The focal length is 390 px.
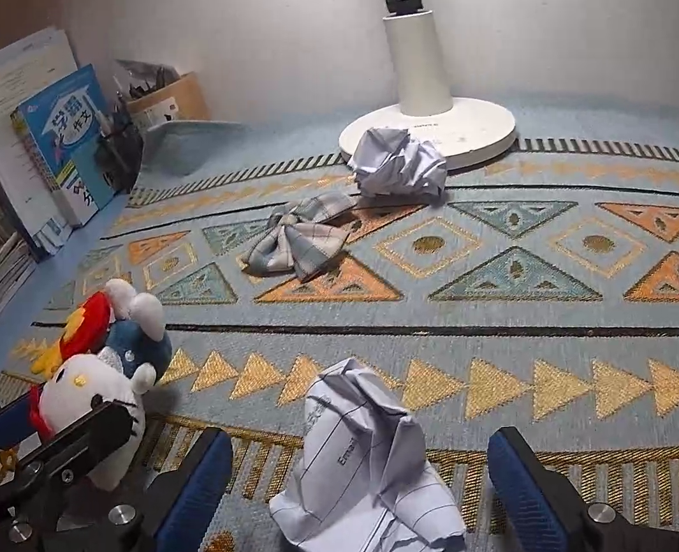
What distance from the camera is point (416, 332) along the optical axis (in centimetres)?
17.5

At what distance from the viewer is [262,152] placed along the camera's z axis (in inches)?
16.69

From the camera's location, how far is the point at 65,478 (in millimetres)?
99

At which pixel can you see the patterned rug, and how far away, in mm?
(545, 335), 153 mm

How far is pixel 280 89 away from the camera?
433 millimetres

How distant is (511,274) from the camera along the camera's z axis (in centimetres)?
18.6

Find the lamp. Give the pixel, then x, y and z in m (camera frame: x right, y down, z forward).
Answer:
(427, 131), at (0.072, -0.122, 0.309)

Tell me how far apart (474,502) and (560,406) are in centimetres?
5.1

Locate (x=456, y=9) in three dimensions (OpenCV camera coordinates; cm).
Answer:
(11.3, -27.6, 32.2)

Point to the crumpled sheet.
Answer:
[366, 489]

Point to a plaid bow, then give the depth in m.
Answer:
(299,243), 0.231 m

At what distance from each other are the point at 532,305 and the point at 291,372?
11.7cm

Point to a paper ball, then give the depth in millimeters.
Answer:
[401, 166], 239 millimeters

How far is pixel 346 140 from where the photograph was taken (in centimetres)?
33.7

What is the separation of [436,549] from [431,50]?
0.35 meters

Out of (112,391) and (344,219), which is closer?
(112,391)

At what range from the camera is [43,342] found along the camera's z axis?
27.7 cm

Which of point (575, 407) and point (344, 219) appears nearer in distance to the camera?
point (575, 407)

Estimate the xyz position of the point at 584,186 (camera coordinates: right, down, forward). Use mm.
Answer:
(166, -67, 229)

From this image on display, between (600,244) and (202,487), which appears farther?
(600,244)

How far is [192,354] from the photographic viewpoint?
0.21 meters

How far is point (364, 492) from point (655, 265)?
0.19 metres
